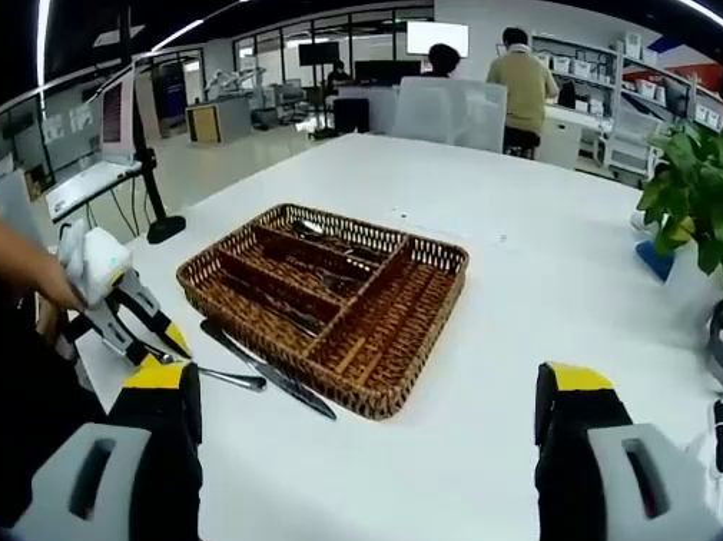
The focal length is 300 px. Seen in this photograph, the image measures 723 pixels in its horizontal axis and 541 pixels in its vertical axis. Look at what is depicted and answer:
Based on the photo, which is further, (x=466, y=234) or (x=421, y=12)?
(x=421, y=12)

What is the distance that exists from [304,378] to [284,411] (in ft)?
0.137

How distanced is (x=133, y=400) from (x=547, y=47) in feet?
18.899

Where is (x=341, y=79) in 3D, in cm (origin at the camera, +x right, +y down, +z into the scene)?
(-34.2, -321.2, 438.5)

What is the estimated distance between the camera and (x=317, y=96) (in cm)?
456.0

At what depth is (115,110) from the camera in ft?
1.667

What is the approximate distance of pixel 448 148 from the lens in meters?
1.006

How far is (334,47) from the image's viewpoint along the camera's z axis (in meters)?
3.471

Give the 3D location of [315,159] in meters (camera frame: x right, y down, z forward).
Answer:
(-0.148, -0.356, 0.922)

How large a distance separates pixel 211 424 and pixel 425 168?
2.642 feet

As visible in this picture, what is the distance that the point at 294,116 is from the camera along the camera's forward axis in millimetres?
4877

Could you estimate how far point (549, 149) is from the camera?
2295 mm

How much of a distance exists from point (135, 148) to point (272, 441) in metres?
0.823

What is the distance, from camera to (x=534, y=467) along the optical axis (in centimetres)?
20.4

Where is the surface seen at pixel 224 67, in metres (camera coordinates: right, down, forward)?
(-3.065, -4.371, 5.066)

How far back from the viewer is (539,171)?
0.811 metres

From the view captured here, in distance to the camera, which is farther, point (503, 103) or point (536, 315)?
point (503, 103)

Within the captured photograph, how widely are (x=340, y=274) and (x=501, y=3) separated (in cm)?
575.3

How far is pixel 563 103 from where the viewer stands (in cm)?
361.8

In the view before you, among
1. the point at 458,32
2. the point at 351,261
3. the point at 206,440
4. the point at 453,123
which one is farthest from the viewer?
the point at 458,32

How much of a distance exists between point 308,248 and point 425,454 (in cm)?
32.4

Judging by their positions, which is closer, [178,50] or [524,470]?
[524,470]

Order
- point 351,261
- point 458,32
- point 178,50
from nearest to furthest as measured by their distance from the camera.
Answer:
point 351,261, point 458,32, point 178,50
